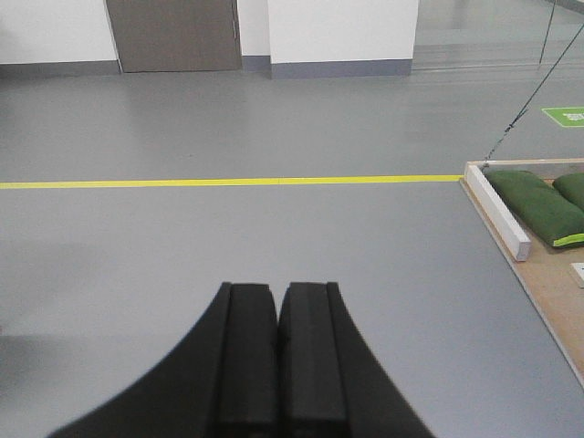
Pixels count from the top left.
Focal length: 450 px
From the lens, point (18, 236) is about 170 centimetres away.
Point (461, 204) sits 172 centimetres from the camera.
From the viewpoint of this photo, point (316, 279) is 136 centimetres away.
